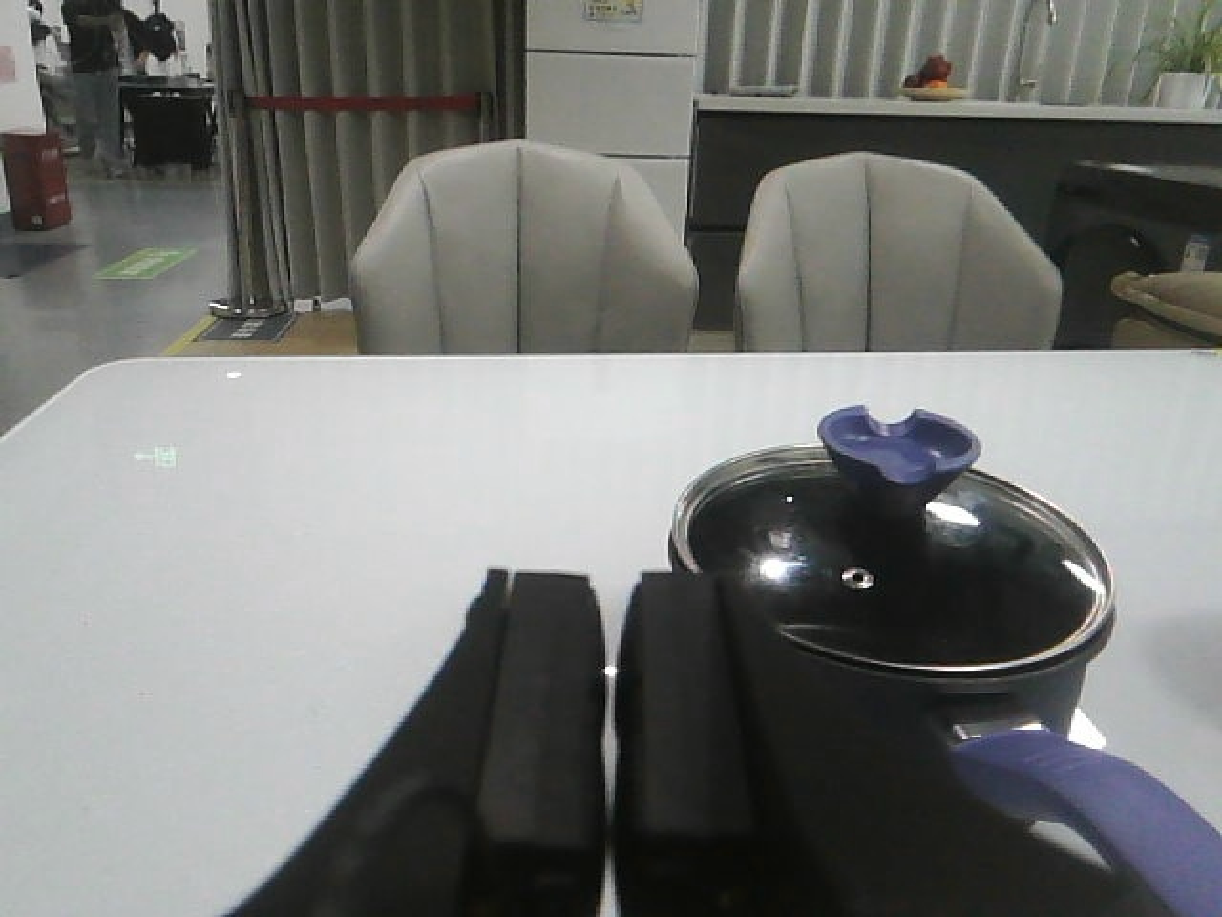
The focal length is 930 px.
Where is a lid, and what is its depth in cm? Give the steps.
Location: (974, 581)
Opposite edges: (672, 530), (1110, 596)
Apparent size = sqrt((1110 - 672)^2 + (596 - 530)^2) = 443 px
True size ≈ 16.5 cm
Depth = focal length * true size / apparent size = 930 * 16.5 / 443 = 34.6 cm
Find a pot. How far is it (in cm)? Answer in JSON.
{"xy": [930, 593], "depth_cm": 34.6}
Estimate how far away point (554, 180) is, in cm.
137.3
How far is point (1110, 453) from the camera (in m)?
0.727
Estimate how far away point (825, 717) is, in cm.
8.5
